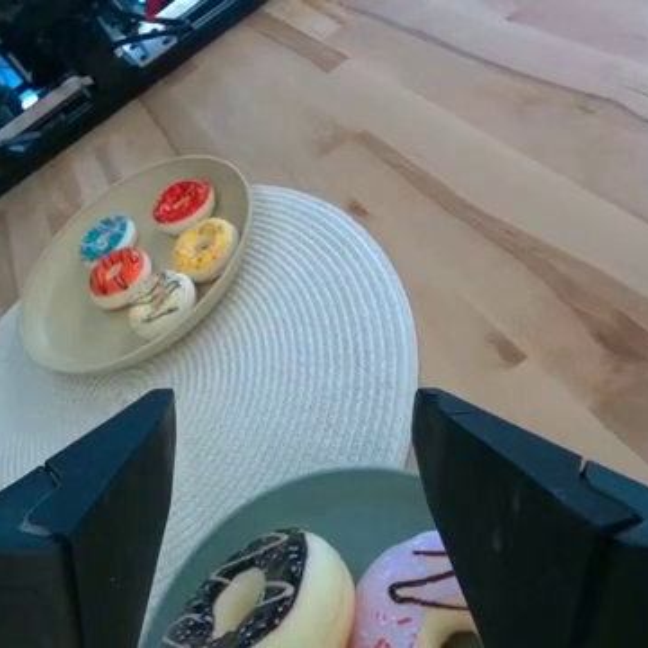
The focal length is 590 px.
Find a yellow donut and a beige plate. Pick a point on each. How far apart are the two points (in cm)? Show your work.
Yellow donut: at (207, 242), depth ≈ 39.2 cm
Beige plate: at (80, 339), depth ≈ 42.4 cm
Difference in the image plane ≈ 11.5 cm
Depth difference = 42.4 − 39.2 = 3.2 cm
Distance = √(difference in the image plane² + depth difference²) = √(11.5² + 3.2²) = 11.9 cm
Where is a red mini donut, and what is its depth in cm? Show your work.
Position in the image: (188, 200)
Opposite edges: (156, 220), (212, 187)
Size in pixels = √((212 − 156)² + (220 − 187)²) = 65 px
True size ≈ 4.8 cm
Depth = focal length × true size ÷ size in pixels = 590 × 4.8 ÷ 65 = 43.6 cm
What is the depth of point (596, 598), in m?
0.063
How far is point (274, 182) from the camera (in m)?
0.439
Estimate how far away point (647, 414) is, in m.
0.235
